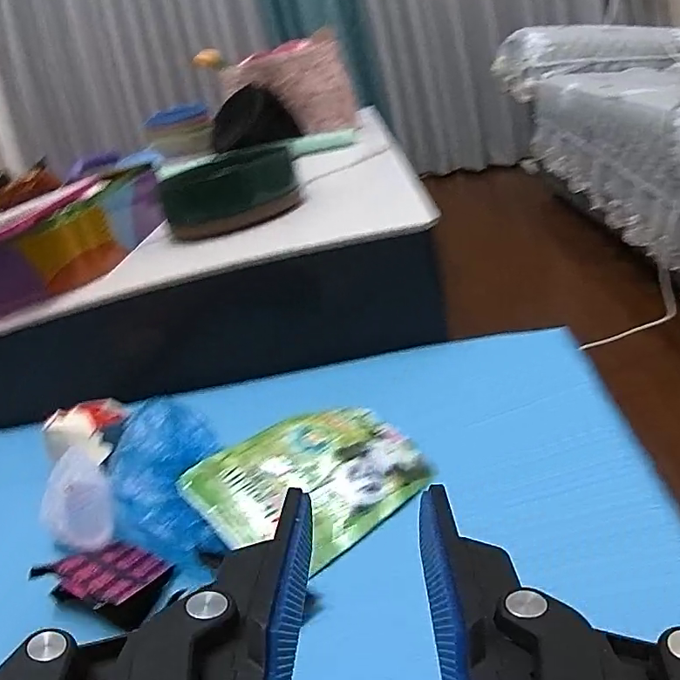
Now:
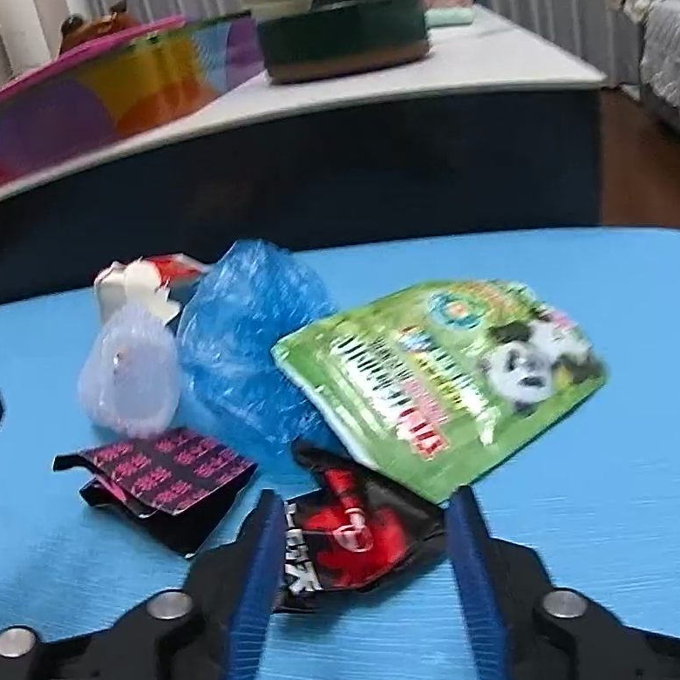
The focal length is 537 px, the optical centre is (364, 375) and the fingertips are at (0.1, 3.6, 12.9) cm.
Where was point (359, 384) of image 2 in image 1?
[241, 502]
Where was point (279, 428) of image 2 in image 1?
[186, 538]
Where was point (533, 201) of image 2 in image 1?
[392, 328]
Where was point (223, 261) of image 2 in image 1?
[138, 414]
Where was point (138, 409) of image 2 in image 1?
[87, 531]
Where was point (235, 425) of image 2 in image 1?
[157, 539]
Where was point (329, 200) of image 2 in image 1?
[222, 345]
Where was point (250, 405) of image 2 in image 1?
[165, 524]
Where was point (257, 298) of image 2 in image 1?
[165, 443]
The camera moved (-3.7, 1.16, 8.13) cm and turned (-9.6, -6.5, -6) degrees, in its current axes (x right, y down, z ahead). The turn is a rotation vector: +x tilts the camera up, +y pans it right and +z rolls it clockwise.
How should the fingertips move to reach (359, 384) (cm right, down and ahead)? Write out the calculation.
In image 1: (241, 502)
Lens distortion: too large to triangulate
Depth ≈ 21.2 cm
Right of the camera = (x - centre x) × depth / focal length = (359 - 364) × 21.2 / 537 = -0.2 cm
Down from the camera = (y - centre y) × depth / focal length = (384 - 375) × 21.2 / 537 = 0.4 cm
Offset = (right, down, depth) - fingertips = (-0.2, 0.4, 21.2) - (0.1, 3.6, 12.9) = (-0.3, -3.2, 8.3) cm
Between the fingers? no
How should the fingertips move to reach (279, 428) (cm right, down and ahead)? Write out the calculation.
In image 1: (186, 538)
Lens distortion: too large to triangulate
Depth ≈ 20.0 cm
Right of the camera = (x - centre x) × depth / focal length = (279 - 364) × 20.0 / 537 = -3.2 cm
Down from the camera = (y - centre y) × depth / focal length = (428 - 375) × 20.0 / 537 = 2.0 cm
Offset = (right, down, depth) - fingertips = (-3.2, 2.0, 20.0) - (0.1, 3.6, 12.9) = (-3.3, -1.6, 7.1) cm
Between the fingers? no
